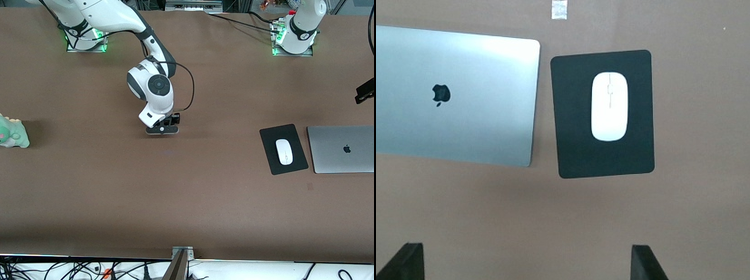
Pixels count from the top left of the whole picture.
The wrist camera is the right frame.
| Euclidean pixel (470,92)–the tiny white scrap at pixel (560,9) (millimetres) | 196 |
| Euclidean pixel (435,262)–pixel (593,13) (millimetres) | 516 |
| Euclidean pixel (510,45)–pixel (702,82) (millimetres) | 317 |
